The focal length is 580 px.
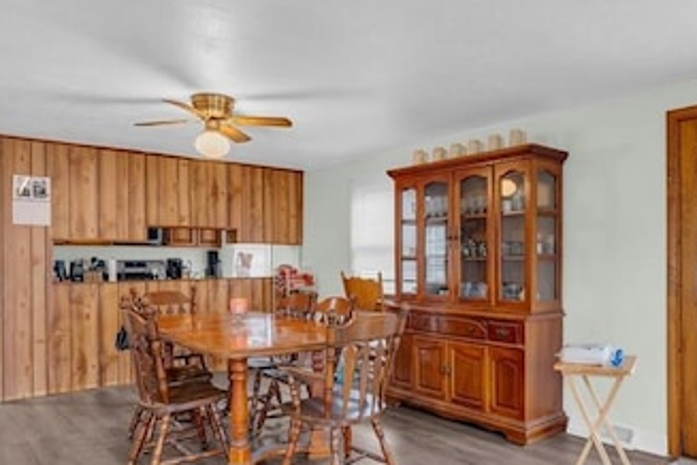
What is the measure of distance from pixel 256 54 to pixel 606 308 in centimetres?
279

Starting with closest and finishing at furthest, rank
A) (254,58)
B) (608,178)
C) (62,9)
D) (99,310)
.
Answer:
(62,9)
(254,58)
(608,178)
(99,310)

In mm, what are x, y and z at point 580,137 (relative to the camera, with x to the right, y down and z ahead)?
(1712, -687, 4044)

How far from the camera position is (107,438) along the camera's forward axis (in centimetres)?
421

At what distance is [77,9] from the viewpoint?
2.73m

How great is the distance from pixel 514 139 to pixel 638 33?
156 cm

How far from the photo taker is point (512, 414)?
12.6 feet

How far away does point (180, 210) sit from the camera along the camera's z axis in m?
6.46

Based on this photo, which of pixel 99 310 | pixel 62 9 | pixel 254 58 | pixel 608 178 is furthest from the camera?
pixel 99 310

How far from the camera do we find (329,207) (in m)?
6.88

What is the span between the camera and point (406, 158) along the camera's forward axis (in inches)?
224

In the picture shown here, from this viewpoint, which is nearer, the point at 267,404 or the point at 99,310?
the point at 267,404

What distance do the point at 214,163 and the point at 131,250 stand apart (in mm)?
1316

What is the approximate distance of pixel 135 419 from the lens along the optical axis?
416 cm

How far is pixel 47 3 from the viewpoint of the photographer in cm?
268

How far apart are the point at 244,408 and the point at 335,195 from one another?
147 inches

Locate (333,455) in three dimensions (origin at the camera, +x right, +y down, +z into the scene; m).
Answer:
(-0.06, 1.16, 2.96)

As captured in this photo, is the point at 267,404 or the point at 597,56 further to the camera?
the point at 267,404

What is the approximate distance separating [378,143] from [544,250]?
211 cm

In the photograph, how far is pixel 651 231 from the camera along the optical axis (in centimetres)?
357

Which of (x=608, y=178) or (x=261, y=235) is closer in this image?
(x=608, y=178)

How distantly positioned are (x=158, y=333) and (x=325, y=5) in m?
2.03

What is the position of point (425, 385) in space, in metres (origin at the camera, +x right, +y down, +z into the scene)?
(0.65, 1.25, 4.58)
